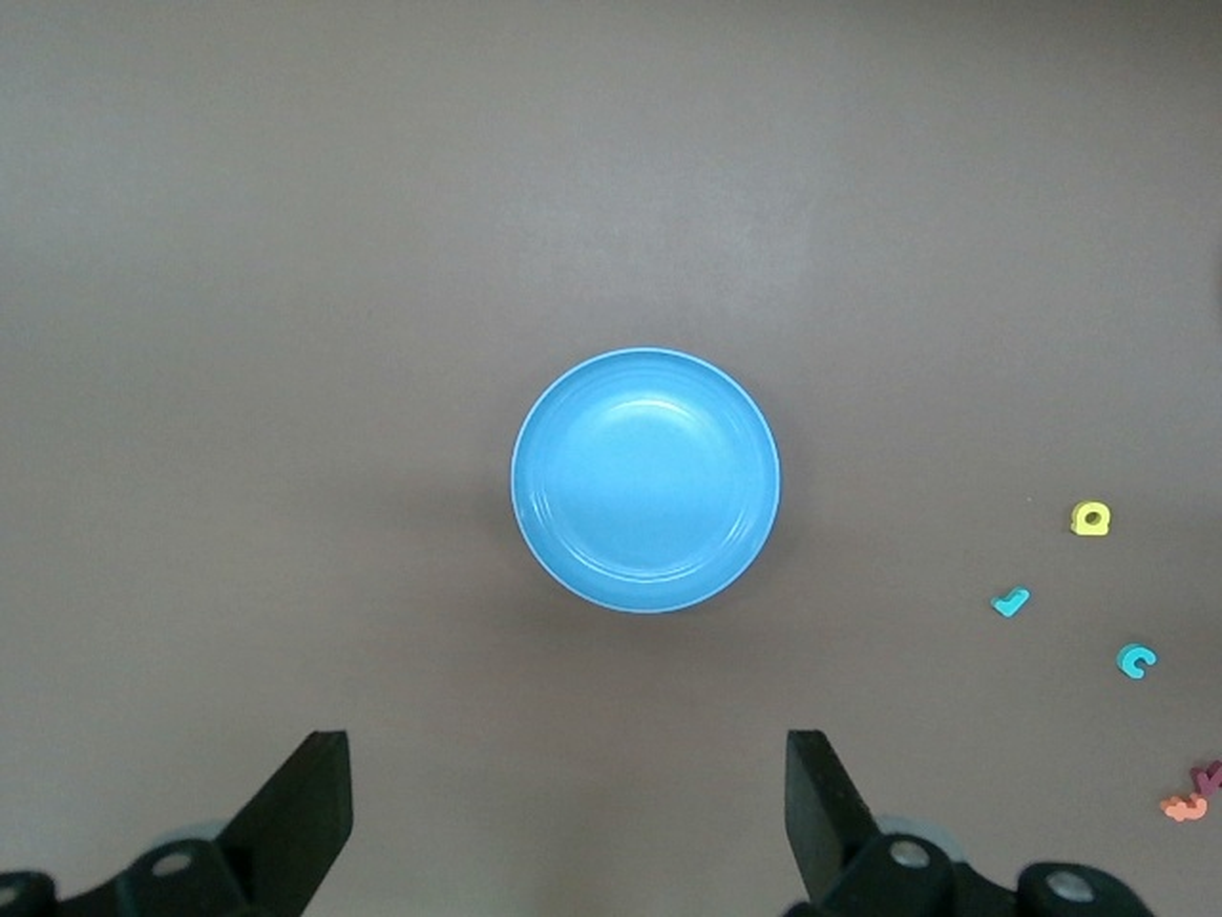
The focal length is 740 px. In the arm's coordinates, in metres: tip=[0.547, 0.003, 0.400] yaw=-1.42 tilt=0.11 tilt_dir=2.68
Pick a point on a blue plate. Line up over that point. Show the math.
Blue plate: at (646, 467)
Spot straight below the gripper: (637, 453)
Offset right in the image ≈ 0.007 m
Offset up in the image ≈ -0.010 m
Image right, in the arm's axes = (cos(yaw), sin(yaw)) = (cos(-1.42), sin(-1.42)) = (0.150, -0.989)
Image up, in the arm's axes = (-sin(yaw), cos(yaw)) = (0.989, 0.150)
Move = offset right * image right + offset up * image up = 0.007 * (0.150, -0.989) + (-0.010) * (0.989, 0.150) = (-0.009, -0.008) m
Target = tip + move = (0.547, 0.003) + (-0.009, -0.008) = (0.538, -0.005) m
Distance to move = sqrt((-0.009)^2 + (-0.008)^2) = 0.012 m
Lined up before moving (within 0.02 m)? 0.012 < 0.02, so yes
